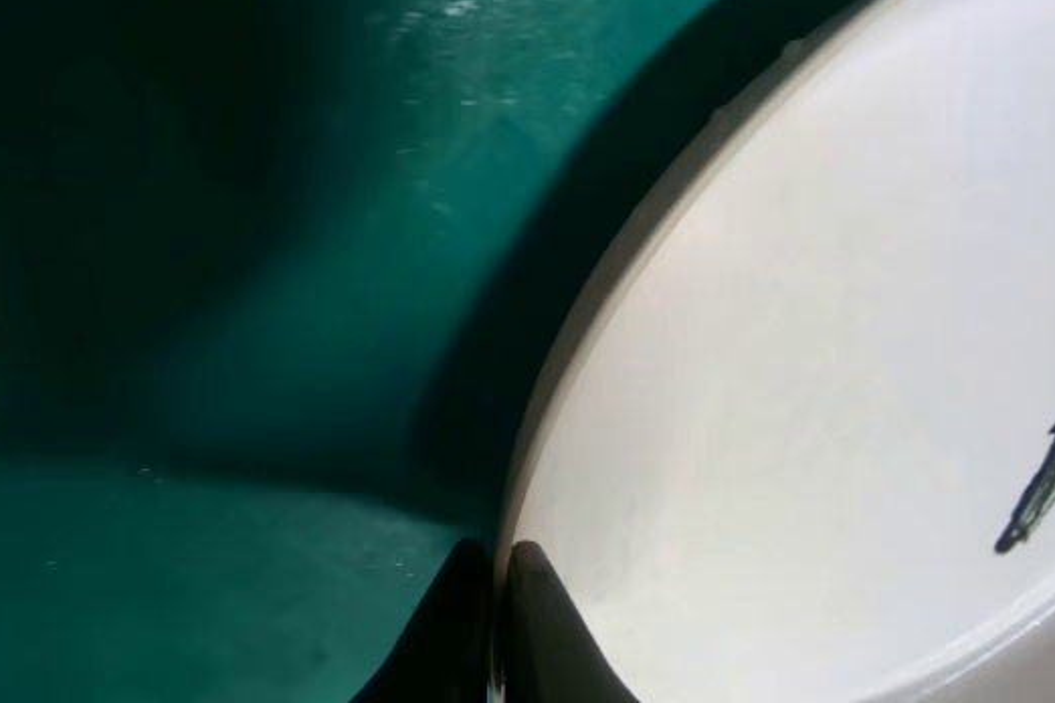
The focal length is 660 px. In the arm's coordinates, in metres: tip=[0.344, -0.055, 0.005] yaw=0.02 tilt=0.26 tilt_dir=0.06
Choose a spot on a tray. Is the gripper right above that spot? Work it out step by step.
Tray: pixel (817, 340)
Where the gripper would land: (473, 528)
Error right in the picture ≈ 0.054 m
Error up in the picture ≈ 0.029 m
Picture right, in the arm's axes = (cos(yaw), sin(yaw)) = (cos(0.02), sin(0.02)) = (1.000, 0.020)
Picture up, in the arm's axes = (-sin(yaw), cos(yaw)) = (-0.020, 1.000)
Move = error right * picture right + error up * picture up = 0.054 * (1.000, 0.020) + 0.029 * (-0.020, 1.000) = (0.053, 0.030) m
Goal = tip + move = (0.344, -0.055) + (0.053, 0.030) = (0.397, -0.025) m
Length of the move = sqrt(0.053^2 + 0.030^2) = 0.061 m
Lined up (within 0.02 m)? 0.061 >= 0.02, so no
